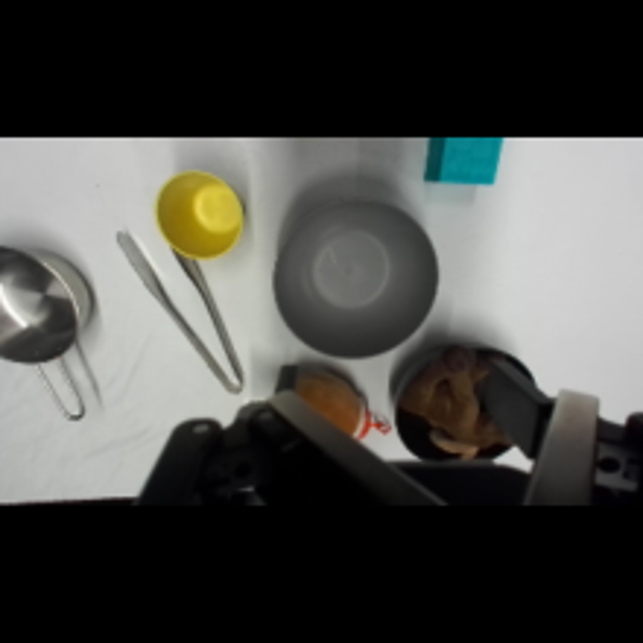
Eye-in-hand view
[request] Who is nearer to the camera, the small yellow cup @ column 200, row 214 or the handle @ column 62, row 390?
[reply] The small yellow cup
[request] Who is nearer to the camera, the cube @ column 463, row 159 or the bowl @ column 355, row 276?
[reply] The cube
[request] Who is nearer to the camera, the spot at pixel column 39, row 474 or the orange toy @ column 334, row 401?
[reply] The orange toy @ column 334, row 401
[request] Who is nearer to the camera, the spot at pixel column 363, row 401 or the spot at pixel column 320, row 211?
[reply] The spot at pixel column 320, row 211
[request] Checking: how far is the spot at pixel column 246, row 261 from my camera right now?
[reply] 41.9 cm
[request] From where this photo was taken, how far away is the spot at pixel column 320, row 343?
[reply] 41.2 cm
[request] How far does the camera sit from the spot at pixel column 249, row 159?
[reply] 38.1 cm
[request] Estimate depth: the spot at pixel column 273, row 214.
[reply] 40.2 cm
